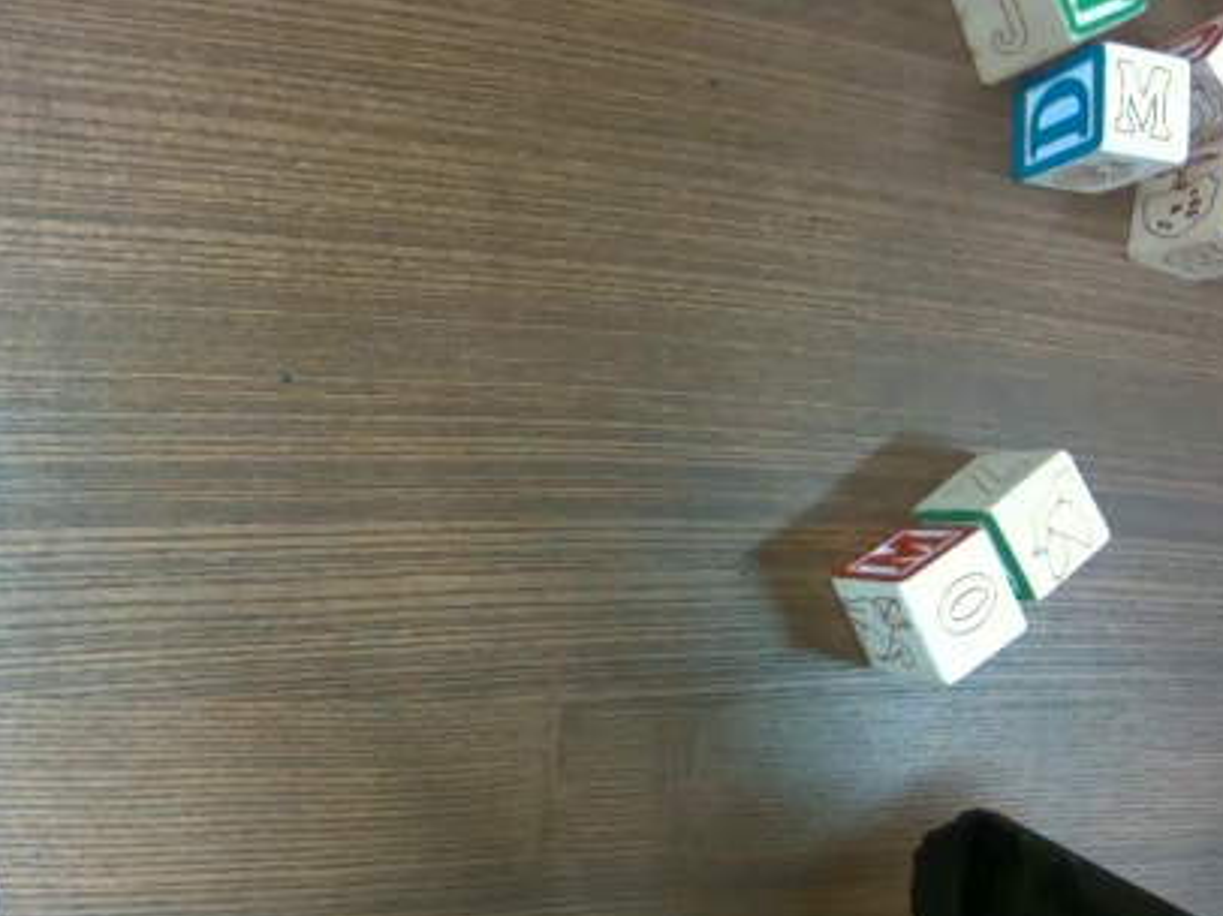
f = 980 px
object width the cube at (929, 601)	1.5 in
the cube at (929, 601) depth (from camera)	9.5 in
